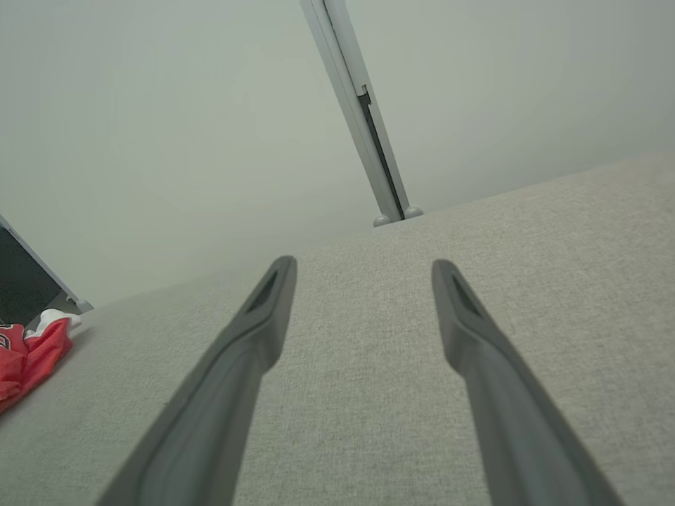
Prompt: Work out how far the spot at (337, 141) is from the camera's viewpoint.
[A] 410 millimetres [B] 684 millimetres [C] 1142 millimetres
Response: [B] 684 millimetres

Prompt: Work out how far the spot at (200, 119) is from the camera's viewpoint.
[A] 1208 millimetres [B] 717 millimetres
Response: [B] 717 millimetres

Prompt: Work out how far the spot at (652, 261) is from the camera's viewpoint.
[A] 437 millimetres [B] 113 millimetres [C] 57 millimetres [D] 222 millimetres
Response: [D] 222 millimetres

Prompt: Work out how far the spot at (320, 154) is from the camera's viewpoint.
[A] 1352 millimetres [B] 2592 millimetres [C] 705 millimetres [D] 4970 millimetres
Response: [C] 705 millimetres

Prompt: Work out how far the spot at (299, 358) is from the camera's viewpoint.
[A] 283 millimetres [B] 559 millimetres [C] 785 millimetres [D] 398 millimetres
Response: [A] 283 millimetres

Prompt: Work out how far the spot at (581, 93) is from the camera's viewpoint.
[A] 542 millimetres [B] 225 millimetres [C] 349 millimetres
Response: [A] 542 millimetres

